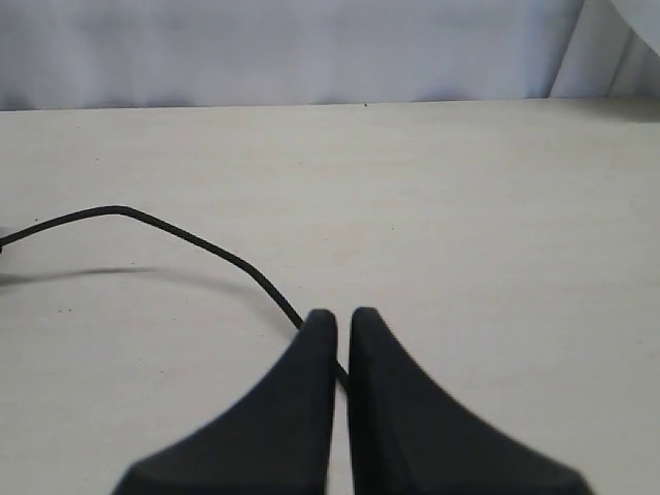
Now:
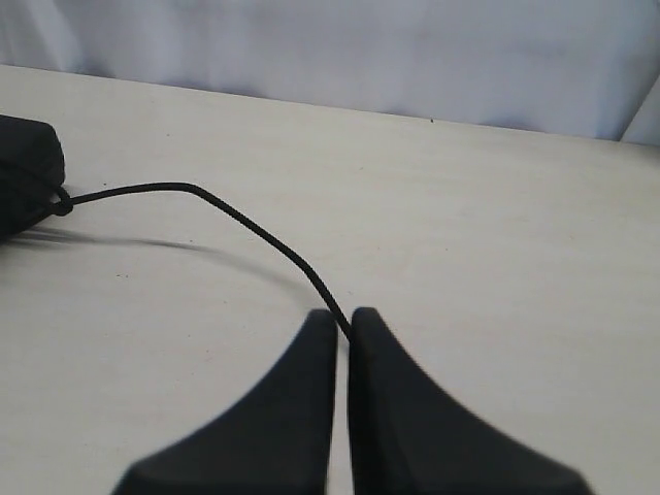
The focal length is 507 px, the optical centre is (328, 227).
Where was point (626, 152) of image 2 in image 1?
[557, 107]
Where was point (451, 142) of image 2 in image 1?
[386, 123]
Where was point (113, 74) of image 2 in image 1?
[33, 105]
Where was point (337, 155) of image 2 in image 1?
[274, 153]
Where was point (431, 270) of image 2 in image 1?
[378, 253]
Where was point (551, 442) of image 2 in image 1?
[508, 401]
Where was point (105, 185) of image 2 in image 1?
[36, 220]
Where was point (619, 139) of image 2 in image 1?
[547, 96]
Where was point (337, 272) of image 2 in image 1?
[285, 270]
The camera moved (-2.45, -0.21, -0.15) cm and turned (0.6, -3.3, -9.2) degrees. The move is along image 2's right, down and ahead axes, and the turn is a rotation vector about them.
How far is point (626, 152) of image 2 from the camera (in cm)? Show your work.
In image 1: (557, 107)
Lens distortion: small
With the camera's turn undone = (557, 107) rotated by (-0.6, 3.3, 9.2) degrees = (609, 151)
Shift in x = 609 - 626 = -17 px
Pixels from centre = 609 - 328 = 281 px
Depth = (focal length · move right - pixels from centre · move ahead) / shift = (507 · (-2.45) - 281 · (-0.15)) / (-17) = (-1242.15 - (-42.15)) / (-17) = -1200 / (-17) = 70.6 cm
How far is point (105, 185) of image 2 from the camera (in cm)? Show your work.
In image 1: (36, 220)
Lens distortion: small
With the camera's turn undone = (36, 220) rotated by (-0.6, 3.3, 9.2) degrees = (78, 183)
Shift in x = 78 - 105 = -27 px
Pixels from centre = 78 - 328 = -250 px
Depth = (focal length · move right - pixels from centre · move ahead) / shift = (507 · (-2.45) - (-250) · (-0.15)) / (-27) = (-1242.15 - 37.5) / (-27) = -1279.65 / (-27) = 47.4 cm
